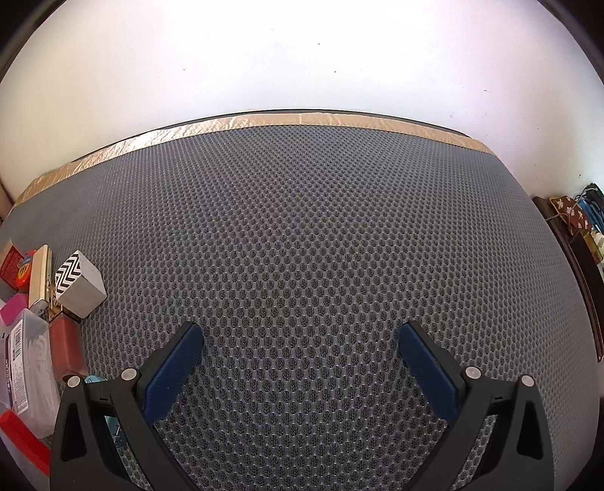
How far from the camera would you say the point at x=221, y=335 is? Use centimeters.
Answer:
About 10.6 cm
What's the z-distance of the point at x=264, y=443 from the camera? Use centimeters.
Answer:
About 7.6 cm
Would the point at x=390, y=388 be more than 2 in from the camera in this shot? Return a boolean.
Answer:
True
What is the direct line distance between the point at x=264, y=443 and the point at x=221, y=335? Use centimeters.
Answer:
About 5.7 cm
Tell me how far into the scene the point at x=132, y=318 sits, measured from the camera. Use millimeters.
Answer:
About 107 mm
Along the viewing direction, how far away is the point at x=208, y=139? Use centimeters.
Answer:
About 21.2 cm
